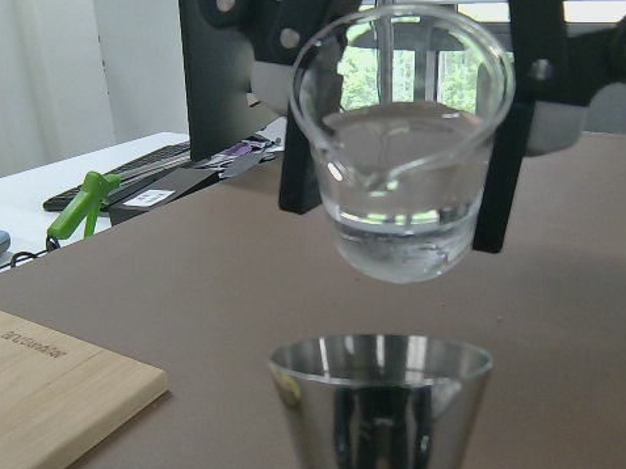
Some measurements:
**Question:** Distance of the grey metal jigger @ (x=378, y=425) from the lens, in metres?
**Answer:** 0.116m

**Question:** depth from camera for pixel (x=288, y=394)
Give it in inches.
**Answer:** 4.8in

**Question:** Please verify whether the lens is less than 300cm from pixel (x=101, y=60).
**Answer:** yes

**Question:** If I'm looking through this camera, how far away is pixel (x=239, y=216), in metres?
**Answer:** 0.798m

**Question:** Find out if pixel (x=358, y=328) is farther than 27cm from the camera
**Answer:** yes

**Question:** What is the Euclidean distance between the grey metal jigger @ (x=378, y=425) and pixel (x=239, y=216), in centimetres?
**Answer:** 69.3cm

